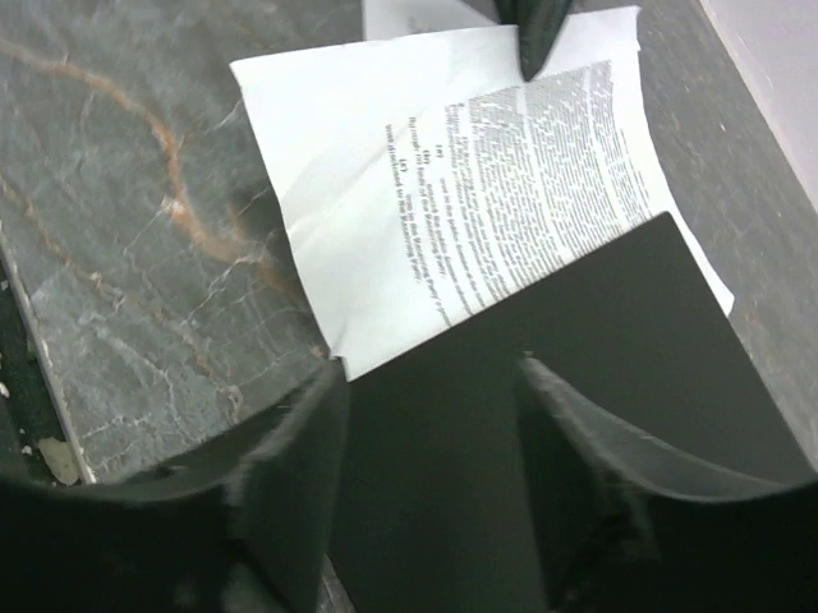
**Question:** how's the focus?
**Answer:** Soft overall, gripper fingers at the bottom very blurry

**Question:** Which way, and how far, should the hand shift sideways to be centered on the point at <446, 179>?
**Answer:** 6 millimetres to the right

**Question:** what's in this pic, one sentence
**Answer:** A wrist-camera view of a printed page partly under a flat black rectangular object on a veined grey stone-look surface, with dark gripper parts at the edges.

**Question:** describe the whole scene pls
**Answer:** A creased sheet of printed paper lies on a grey marble-like surface with orange and white veins, partly covered by a flat black panel or folder. Dark, blurry gripper fingers stick up from the bottom edge, and another dark pointed tip reaches in from the top over the paper. A bit of another white sheet shows behind the first, and there's a pale area in the top right corner.

